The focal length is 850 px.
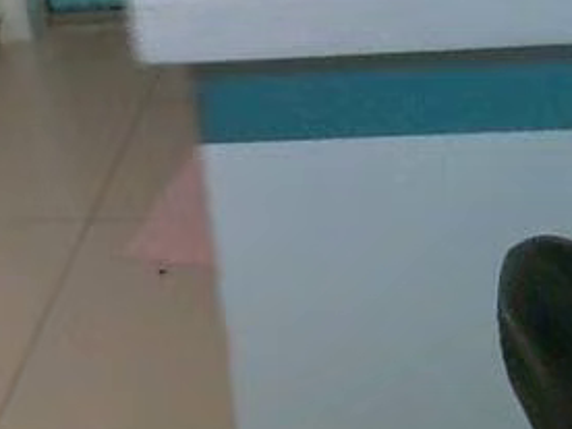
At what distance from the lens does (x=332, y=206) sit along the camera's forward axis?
0.36 metres

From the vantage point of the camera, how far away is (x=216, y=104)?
335 millimetres

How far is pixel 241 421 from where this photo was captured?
45.1 cm

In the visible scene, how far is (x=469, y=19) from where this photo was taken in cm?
30.3

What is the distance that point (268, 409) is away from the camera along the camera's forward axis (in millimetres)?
442

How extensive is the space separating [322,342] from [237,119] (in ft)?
0.42

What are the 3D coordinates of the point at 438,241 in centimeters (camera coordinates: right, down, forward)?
(6.3, 1.2, 37.2)

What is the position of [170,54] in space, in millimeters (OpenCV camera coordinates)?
(-43, -59, 310)

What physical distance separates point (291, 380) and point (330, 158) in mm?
132

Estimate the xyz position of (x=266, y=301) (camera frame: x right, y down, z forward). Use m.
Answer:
(-0.010, 0.041, 0.399)

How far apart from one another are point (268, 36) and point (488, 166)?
106 millimetres

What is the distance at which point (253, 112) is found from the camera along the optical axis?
0.34 m

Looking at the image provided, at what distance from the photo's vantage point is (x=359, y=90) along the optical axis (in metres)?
0.33

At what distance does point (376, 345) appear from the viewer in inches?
16.13

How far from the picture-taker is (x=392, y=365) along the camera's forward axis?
416 mm
